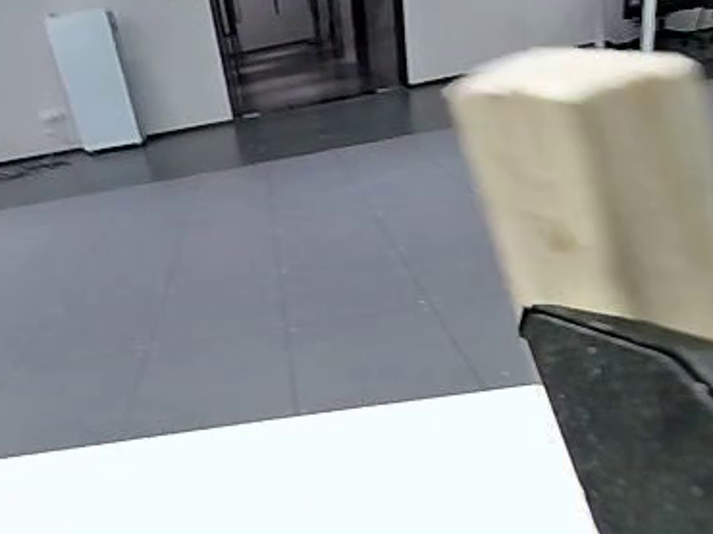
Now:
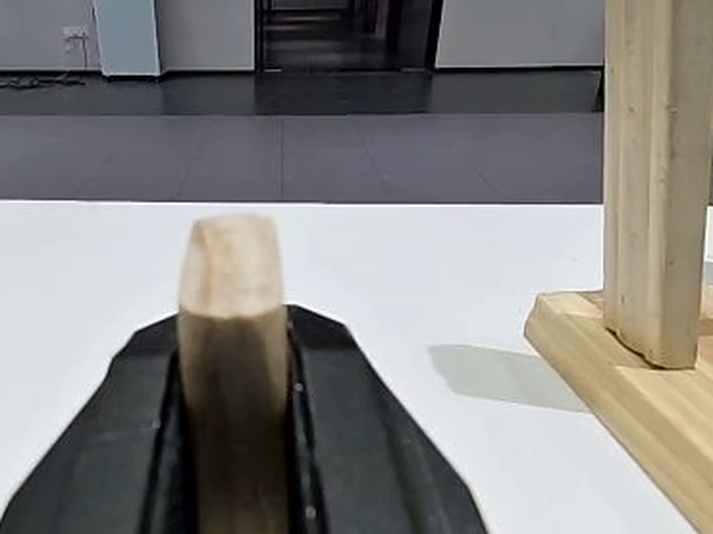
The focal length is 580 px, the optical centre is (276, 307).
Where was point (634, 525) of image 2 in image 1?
out of view
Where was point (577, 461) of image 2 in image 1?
out of view
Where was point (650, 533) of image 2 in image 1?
out of view
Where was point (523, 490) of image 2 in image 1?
out of view
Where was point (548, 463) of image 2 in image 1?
out of view
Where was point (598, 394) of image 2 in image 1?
out of view
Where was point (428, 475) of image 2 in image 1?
on the gripper
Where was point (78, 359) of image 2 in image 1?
out of view
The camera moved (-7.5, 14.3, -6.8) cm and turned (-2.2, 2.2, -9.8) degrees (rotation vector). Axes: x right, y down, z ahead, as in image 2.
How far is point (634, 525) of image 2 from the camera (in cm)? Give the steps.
Match in image 1: out of view, so can't triangulate
Depth by eye: about 19.5 cm
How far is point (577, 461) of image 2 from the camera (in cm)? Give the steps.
Match in image 1: out of view, so can't triangulate
Depth by eye: about 22.0 cm
